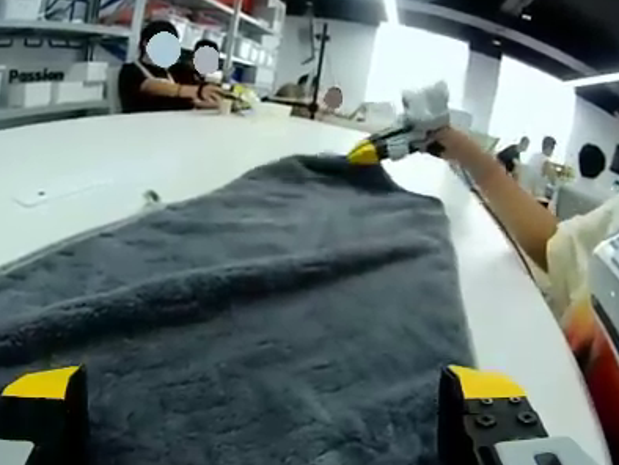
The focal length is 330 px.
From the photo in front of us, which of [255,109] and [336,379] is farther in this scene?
[255,109]

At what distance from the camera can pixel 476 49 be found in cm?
504.3

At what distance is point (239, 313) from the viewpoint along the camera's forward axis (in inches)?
7.71

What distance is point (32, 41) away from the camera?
5.159ft

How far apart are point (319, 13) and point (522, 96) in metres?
4.223

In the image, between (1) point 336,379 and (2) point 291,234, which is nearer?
(1) point 336,379

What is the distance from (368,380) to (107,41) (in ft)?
10.806

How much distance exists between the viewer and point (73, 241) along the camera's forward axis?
0.211m

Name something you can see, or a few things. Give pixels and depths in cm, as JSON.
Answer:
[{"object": "small flat label", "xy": [58, 189], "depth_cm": 32.5}, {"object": "dark grey towel", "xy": [223, 307], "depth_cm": 19.6}]

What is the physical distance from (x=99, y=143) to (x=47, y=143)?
0.400 ft

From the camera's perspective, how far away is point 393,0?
3855 millimetres

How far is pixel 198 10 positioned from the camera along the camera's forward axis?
3.170 m

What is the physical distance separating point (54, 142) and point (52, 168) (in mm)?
237

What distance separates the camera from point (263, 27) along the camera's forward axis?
4031 millimetres

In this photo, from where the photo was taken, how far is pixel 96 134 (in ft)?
2.157

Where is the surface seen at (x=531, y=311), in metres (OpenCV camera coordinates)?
(0.245, 0.084, 0.296)

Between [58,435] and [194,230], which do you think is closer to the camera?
[58,435]

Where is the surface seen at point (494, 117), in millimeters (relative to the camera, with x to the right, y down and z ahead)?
(3578, -2124, 5364)
